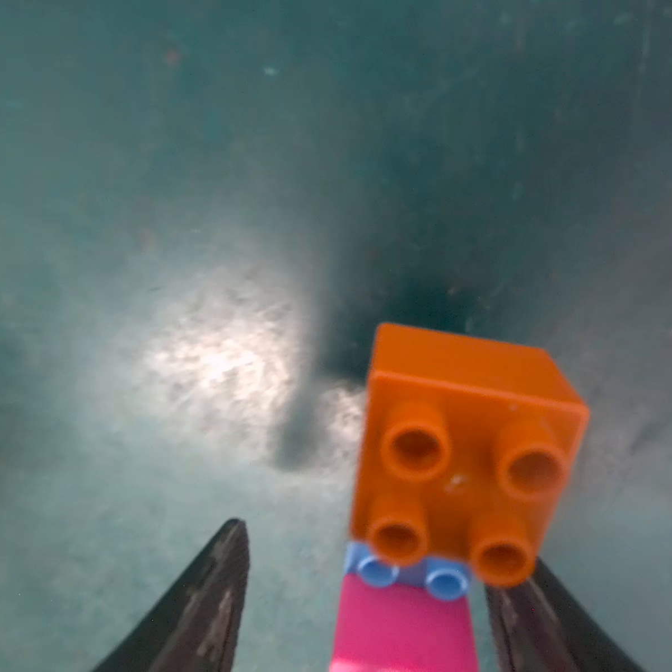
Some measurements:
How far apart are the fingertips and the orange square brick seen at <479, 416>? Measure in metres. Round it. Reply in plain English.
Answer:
Straight-line range from the fingertips to the orange square brick seen at <479, 416>: 0.06 metres.
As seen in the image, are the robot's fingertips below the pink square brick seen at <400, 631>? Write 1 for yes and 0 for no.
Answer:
0.
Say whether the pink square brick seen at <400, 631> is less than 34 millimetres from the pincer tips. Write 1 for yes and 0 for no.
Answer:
1
